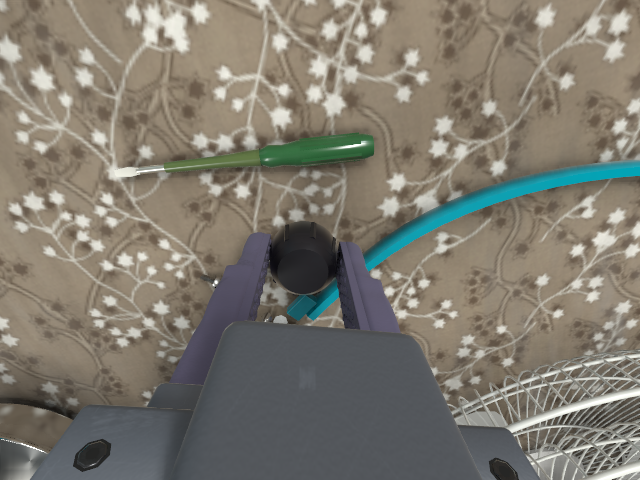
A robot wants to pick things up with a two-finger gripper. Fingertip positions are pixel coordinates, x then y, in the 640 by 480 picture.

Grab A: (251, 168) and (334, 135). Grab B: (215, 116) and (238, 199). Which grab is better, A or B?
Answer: B

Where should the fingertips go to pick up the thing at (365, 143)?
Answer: [[240, 127], [248, 184]]

